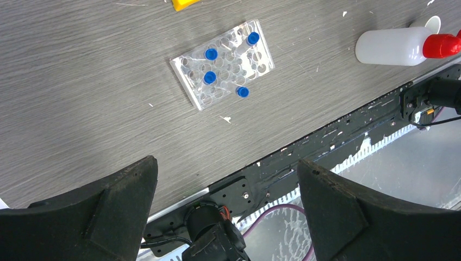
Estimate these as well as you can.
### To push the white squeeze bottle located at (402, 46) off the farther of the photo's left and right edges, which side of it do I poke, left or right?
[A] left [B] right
B

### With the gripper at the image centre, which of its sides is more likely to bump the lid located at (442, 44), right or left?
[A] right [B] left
A

